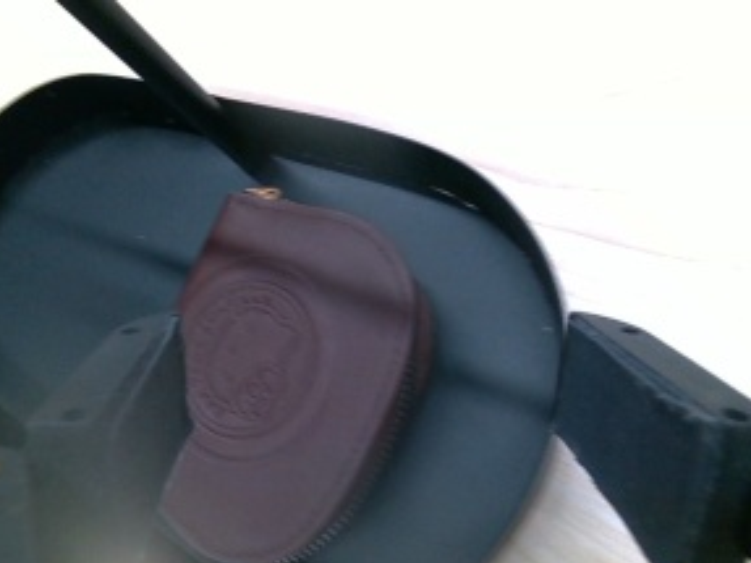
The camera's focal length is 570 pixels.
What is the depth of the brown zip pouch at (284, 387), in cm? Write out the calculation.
Real size ≈ 10.5 cm
Edge pixels: (223, 560), (347, 215)
Size in pixels = √((347 - 223)² + (560 - 215)²) = 367 px
Depth = focal length · real size / size in pixels = 570 · 10.5 / 367 = 16.3 cm
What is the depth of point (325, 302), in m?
0.165
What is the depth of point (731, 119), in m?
0.171
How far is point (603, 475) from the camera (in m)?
0.089
